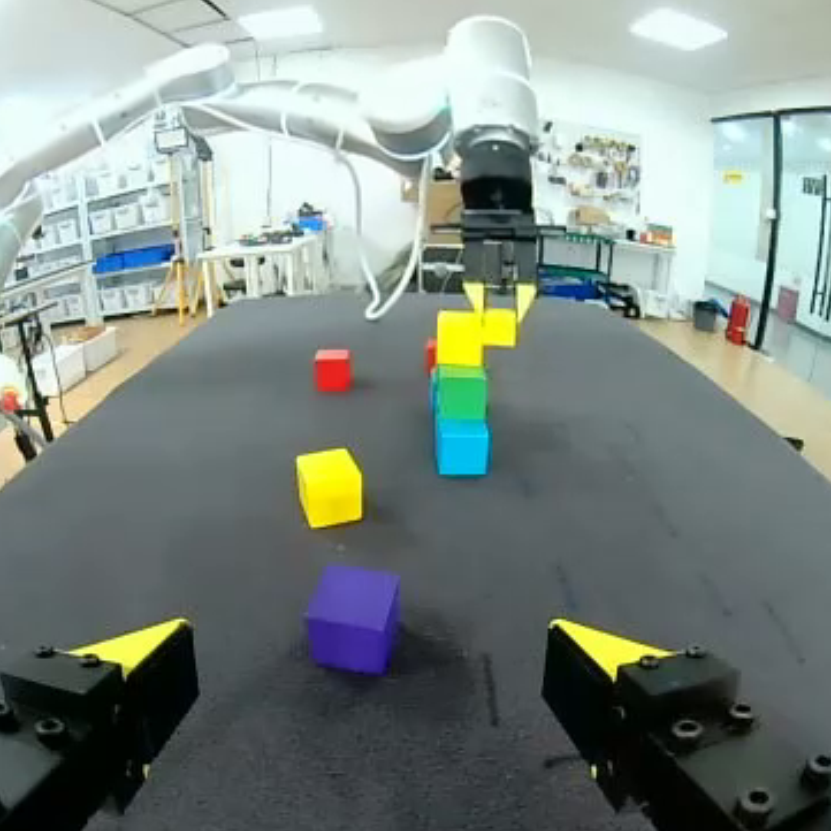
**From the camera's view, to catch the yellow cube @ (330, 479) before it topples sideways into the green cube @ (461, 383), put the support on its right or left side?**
right

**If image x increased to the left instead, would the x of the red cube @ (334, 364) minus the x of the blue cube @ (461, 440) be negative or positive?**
positive

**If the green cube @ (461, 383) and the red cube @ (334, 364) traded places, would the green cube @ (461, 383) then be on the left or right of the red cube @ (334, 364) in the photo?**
left

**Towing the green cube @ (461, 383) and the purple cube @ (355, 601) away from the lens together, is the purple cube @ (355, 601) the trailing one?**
yes

